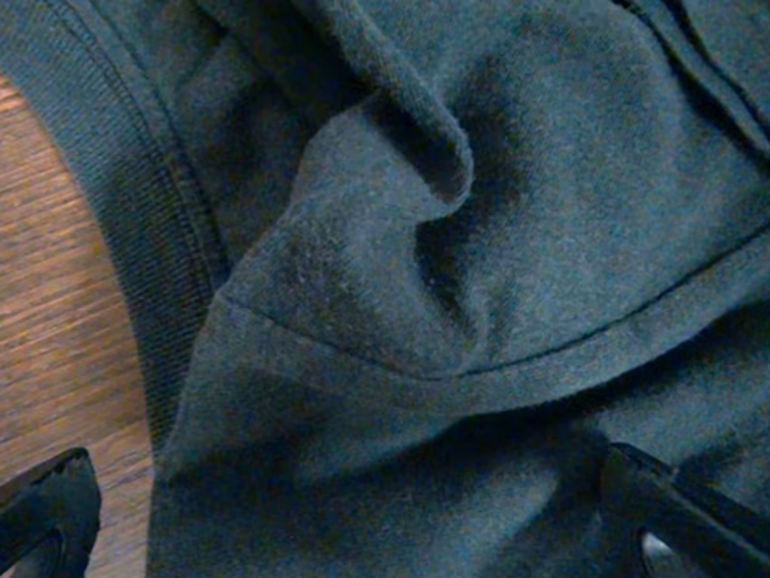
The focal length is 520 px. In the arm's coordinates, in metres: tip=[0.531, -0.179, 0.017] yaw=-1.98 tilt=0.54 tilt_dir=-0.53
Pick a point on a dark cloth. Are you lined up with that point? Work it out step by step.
Dark cloth: at (485, 215)
Where the gripper would land: (344, 463)
Error right in the picture ≈ 0.026 m
Error up in the picture ≈ 0.048 m
Picture right, in the arm's axes = (cos(yaw), sin(yaw)) = (cos(-1.98), sin(-1.98)) = (-0.398, -0.917)
Picture up, in the arm's axes = (-sin(yaw), cos(yaw)) = (0.917, -0.398)
Move = error right · picture right + error up · picture up = 0.026 · (-0.398, -0.917) + 0.048 · (0.917, -0.398) = (0.034, -0.043) m
Goal = tip + move = (0.531, -0.179) + (0.034, -0.043) = (0.565, -0.222) m
Length of the move = √(0.034² + (-0.043)²) = 0.055 m
Lined up (within 0.02 m)? 0.055 ≥ 0.02, so no
